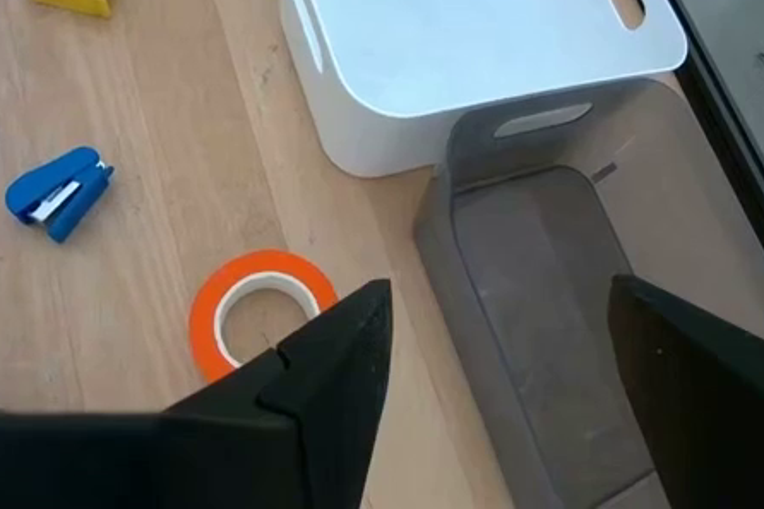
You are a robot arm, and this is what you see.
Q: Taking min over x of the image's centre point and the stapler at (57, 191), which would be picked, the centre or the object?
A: The object
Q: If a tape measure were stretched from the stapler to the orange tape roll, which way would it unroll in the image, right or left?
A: Right
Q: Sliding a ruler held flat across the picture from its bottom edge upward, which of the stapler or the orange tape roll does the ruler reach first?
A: The orange tape roll
